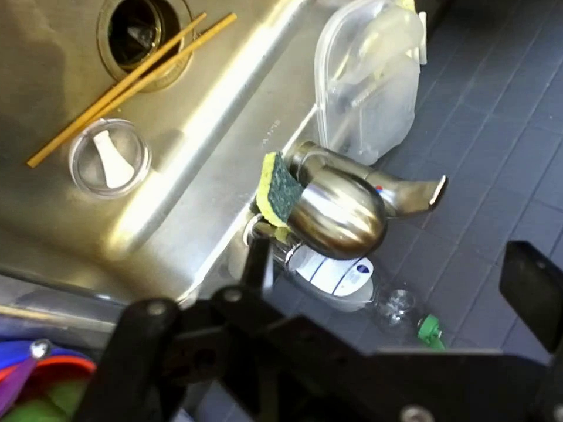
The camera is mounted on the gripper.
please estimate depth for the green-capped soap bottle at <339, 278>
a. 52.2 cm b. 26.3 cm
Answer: a
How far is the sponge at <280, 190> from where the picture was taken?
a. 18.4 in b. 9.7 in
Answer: a
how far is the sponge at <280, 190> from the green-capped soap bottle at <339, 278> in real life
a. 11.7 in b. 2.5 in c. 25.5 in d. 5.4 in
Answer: d
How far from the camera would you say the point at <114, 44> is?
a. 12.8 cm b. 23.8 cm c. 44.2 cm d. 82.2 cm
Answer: c
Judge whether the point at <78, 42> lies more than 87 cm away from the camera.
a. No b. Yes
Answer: a
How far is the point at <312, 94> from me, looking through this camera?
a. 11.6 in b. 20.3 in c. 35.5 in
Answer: b
